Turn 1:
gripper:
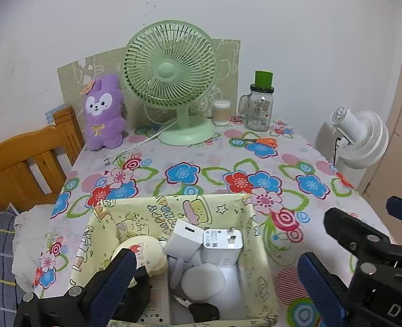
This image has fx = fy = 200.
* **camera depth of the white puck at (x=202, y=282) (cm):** 20.3
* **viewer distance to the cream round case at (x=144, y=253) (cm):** 22.1
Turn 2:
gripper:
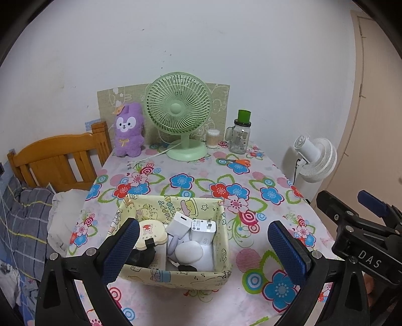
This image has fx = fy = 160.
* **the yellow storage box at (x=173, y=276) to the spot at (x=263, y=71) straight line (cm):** 83.0
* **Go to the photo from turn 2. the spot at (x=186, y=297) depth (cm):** 21.8
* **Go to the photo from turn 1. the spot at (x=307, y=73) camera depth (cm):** 64.8
